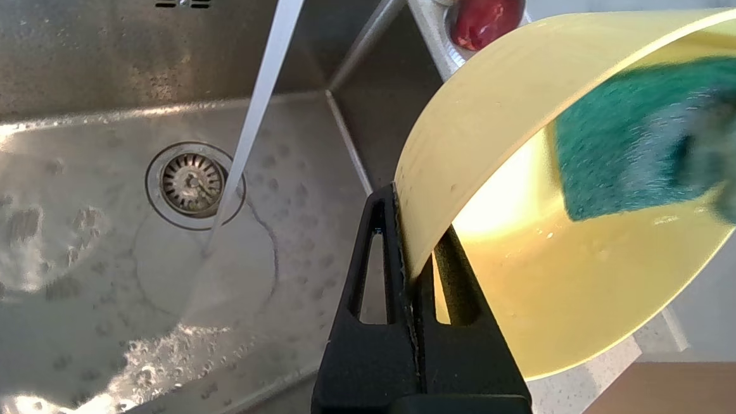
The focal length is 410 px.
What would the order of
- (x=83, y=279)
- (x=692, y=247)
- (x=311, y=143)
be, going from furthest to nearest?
(x=311, y=143), (x=83, y=279), (x=692, y=247)

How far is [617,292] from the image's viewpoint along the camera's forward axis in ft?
0.52

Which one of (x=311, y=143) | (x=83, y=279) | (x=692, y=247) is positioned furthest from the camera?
(x=311, y=143)

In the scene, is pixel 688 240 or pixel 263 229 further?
pixel 263 229

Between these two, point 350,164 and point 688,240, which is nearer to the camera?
point 688,240

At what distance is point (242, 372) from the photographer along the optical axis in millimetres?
450

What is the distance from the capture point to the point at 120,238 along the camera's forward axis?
440 mm

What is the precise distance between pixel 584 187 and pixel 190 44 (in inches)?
16.12

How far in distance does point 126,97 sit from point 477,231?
1.475ft

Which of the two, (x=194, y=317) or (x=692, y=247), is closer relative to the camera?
(x=692, y=247)

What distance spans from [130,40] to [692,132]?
43.8 cm

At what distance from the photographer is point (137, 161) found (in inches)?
18.60

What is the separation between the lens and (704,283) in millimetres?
440

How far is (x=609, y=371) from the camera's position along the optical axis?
427mm

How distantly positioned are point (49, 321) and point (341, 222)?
34.4cm

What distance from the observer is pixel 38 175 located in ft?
1.38

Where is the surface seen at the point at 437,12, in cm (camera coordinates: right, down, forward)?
(7.9, -21.9, 46.7)

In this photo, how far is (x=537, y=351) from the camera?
15.6cm

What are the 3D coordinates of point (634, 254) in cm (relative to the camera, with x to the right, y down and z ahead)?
(10.4, 1.8, 15.9)

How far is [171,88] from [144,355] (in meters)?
0.30

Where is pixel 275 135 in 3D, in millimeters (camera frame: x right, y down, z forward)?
(-126, -98, 564)

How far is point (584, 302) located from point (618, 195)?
0.04 metres

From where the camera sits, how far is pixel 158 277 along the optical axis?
445mm
